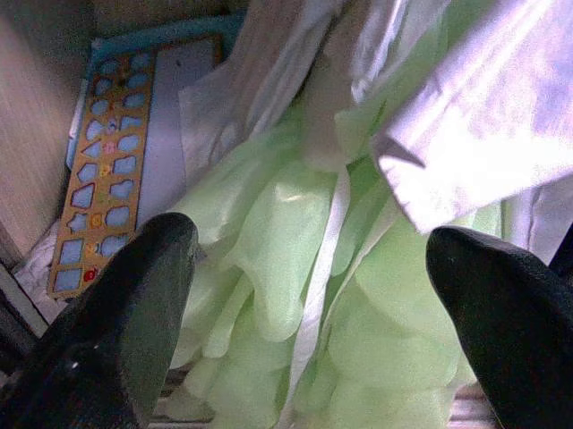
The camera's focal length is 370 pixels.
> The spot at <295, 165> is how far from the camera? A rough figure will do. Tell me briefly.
The spot at <295, 165> is at a depth of 273 mm.
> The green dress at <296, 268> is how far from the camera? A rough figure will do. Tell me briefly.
The green dress at <296, 268> is at a depth of 277 mm.
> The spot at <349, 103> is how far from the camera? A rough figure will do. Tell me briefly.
The spot at <349, 103> is at a depth of 212 mm.
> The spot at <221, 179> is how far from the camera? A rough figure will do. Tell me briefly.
The spot at <221, 179> is at a depth of 298 mm.
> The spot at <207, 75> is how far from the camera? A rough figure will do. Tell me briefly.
The spot at <207, 75> is at a depth of 484 mm.
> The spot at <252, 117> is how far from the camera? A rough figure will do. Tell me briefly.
The spot at <252, 117> is at a depth of 339 mm.
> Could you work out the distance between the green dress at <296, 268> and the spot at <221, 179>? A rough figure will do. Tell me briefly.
The distance from the green dress at <296, 268> to the spot at <221, 179> is 96 mm.
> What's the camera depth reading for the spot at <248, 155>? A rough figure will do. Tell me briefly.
The camera is separated from the spot at <248, 155> by 302 mm.
